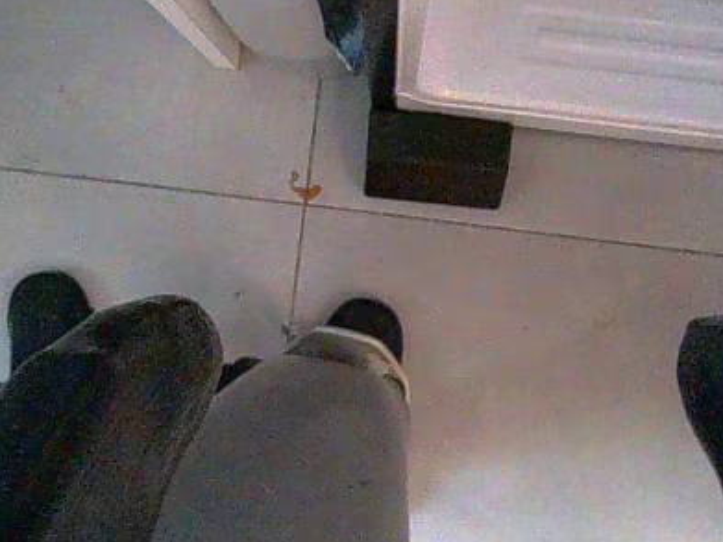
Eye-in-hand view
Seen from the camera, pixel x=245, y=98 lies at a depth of 60.8 cm.
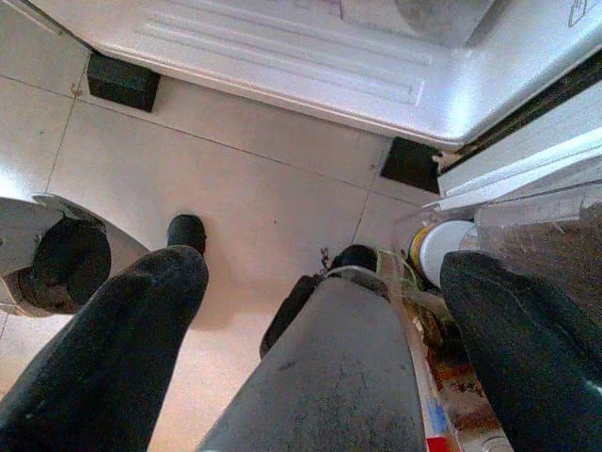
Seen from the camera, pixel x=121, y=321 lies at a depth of 6.6 cm.
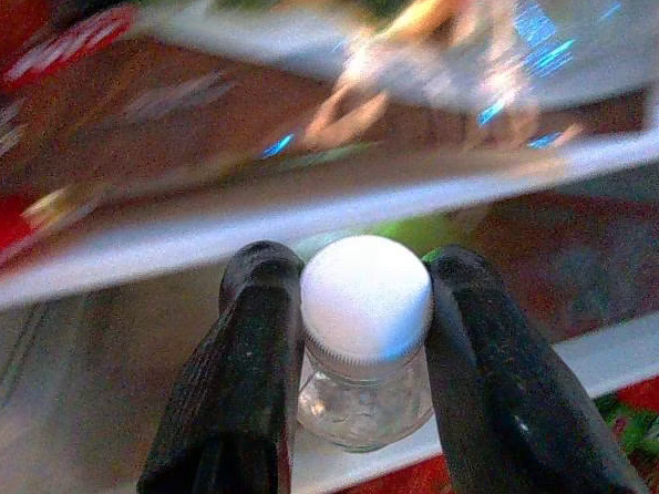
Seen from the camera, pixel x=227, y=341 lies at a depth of 6.7 cm.
